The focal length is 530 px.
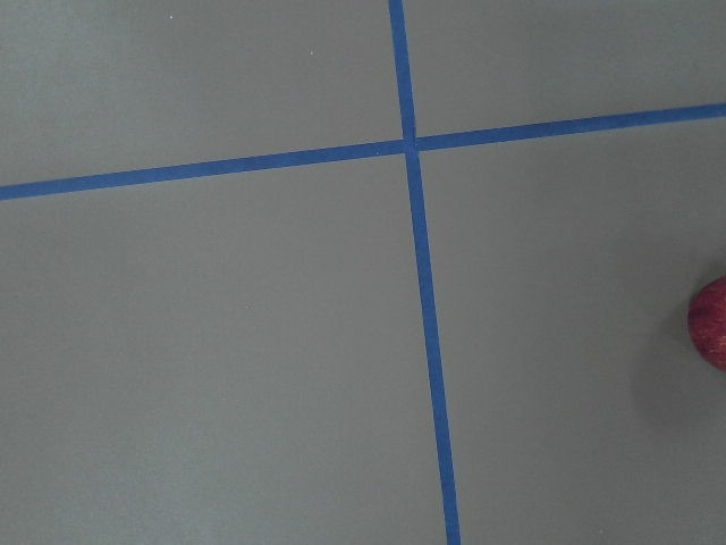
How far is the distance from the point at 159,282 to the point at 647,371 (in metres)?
0.35

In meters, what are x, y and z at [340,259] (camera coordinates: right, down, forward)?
(-0.016, -0.012, 0.374)

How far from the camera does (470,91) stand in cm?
37.0

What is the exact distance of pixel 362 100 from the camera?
37.1 centimetres

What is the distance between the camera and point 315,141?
1.223 feet

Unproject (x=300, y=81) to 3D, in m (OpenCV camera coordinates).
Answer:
(-0.045, -0.137, 0.372)

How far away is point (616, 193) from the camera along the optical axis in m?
0.37

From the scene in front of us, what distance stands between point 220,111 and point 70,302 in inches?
6.85

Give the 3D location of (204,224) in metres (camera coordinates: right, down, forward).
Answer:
(-0.113, -0.037, 0.376)

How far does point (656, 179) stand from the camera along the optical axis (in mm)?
369

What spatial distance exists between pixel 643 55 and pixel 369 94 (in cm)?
19.3

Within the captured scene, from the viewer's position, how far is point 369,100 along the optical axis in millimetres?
371

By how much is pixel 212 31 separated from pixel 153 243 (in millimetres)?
156

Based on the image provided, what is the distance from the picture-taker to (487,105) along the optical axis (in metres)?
0.37

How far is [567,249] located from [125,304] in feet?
1.04

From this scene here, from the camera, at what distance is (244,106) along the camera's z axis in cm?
37.3

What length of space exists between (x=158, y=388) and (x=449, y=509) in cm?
22.6

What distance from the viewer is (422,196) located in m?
0.37
